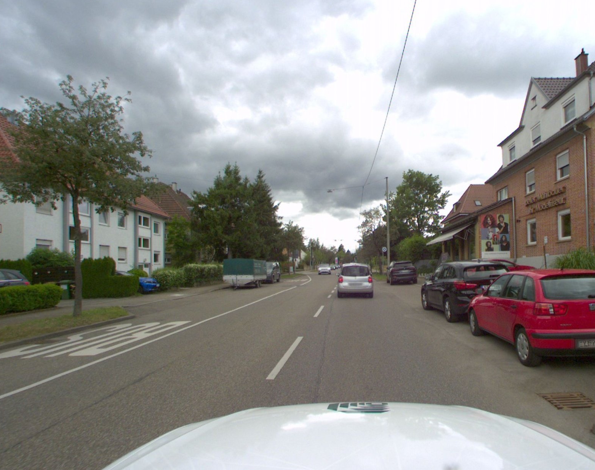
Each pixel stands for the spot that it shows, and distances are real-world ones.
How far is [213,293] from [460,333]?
673 inches

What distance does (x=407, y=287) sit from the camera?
21678mm

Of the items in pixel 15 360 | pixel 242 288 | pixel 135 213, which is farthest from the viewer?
pixel 135 213

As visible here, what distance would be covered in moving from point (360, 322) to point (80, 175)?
882 centimetres

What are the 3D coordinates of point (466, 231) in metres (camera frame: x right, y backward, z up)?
(13.05, -26.91, 0.26)

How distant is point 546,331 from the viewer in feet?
14.9

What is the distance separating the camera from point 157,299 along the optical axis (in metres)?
18.4

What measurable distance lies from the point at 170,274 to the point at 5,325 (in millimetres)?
13174

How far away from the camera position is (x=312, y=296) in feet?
56.4

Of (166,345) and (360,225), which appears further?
(360,225)

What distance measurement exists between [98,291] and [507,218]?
81.7 ft

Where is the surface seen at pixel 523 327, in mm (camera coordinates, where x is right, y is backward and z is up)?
(3301, -4878, -1325)

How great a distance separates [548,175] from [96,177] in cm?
2162

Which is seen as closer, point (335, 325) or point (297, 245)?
point (335, 325)

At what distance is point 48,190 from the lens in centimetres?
1269

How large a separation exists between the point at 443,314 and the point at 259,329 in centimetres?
544

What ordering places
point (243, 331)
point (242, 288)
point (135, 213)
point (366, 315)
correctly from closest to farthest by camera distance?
point (243, 331) < point (366, 315) < point (242, 288) < point (135, 213)

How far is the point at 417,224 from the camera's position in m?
48.0

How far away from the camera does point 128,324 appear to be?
36.2 ft

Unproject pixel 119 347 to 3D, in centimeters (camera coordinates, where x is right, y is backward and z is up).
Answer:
(-333, -754, -216)

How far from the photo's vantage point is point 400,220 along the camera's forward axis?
44961 mm

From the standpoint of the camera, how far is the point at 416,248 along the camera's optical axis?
3486 centimetres
